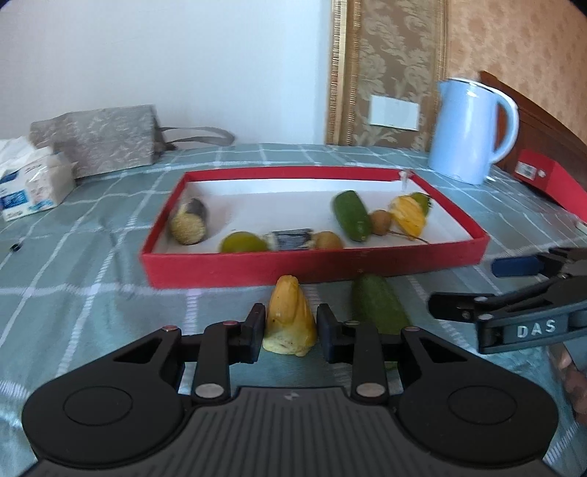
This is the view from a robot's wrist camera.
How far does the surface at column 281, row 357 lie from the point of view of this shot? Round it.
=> Roughly 15 centimeters.
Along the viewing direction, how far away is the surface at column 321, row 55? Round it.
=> Roughly 64 centimeters.
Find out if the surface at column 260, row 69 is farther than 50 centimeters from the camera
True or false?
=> True.
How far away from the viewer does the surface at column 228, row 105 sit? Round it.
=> Roughly 70 centimeters.
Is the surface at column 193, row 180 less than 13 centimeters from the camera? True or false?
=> False.
